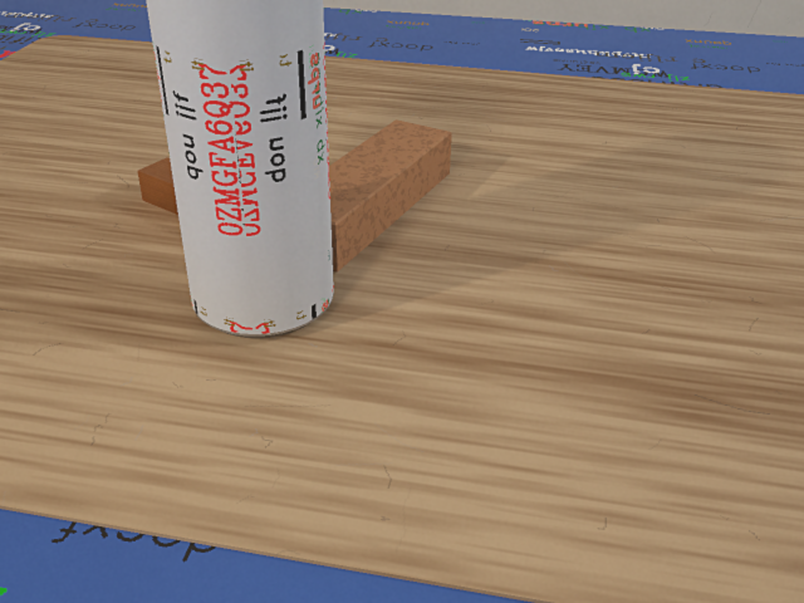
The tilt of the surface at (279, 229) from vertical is 0°.
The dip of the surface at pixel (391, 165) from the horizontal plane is 0°.
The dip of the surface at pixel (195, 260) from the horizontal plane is 89°.
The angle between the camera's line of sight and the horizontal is 34°.
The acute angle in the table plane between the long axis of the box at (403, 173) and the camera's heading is 28°.
